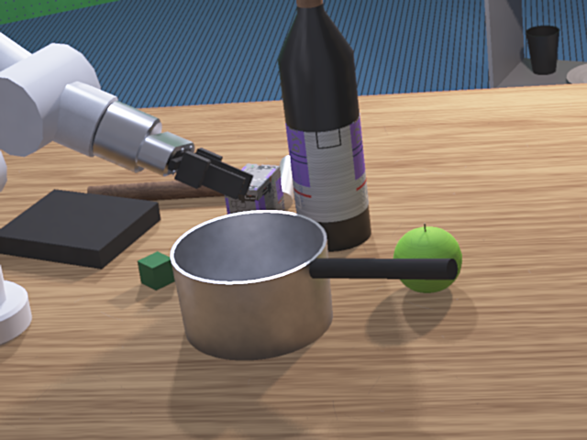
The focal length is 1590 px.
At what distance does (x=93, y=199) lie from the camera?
203.6 cm

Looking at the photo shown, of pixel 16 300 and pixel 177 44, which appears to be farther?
pixel 177 44

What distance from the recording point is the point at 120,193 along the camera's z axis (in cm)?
206.2

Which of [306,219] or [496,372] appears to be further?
[306,219]

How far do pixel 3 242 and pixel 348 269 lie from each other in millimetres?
535

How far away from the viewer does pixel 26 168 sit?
222.0cm

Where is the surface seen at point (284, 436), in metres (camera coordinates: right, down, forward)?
(-0.008, 0.211, 1.545)

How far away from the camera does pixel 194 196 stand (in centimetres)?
205.6

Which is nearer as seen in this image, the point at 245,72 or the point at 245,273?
the point at 245,273

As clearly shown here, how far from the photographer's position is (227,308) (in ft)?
5.434

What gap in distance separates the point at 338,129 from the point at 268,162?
335 millimetres

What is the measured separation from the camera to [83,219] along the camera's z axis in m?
1.984

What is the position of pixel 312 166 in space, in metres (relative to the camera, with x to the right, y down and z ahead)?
(0.022, -0.062, 1.841)

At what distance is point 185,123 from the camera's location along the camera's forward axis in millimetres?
2305

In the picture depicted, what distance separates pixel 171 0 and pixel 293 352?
3.760 m

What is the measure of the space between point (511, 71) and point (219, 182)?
2.158m

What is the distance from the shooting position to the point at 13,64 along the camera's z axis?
152.7 cm
